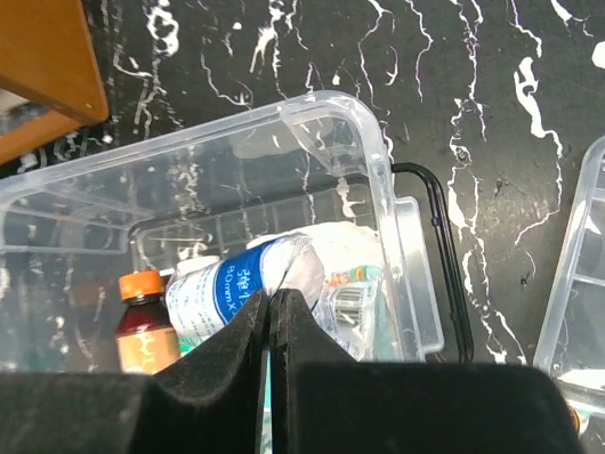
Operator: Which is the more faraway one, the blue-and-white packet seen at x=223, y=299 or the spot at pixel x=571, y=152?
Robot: The spot at pixel x=571, y=152 is deeper.
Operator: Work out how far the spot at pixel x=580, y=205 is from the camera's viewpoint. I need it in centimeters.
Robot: It's roughly 26.7 cm from the lens.
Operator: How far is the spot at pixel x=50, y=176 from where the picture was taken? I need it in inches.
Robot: It's roughly 8.8 in from the lens.
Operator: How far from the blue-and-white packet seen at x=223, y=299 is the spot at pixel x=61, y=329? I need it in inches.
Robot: About 6.1 in.
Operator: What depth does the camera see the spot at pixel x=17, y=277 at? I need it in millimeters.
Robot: I'd say 240 mm.
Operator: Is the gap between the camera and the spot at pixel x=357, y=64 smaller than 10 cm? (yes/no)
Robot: No
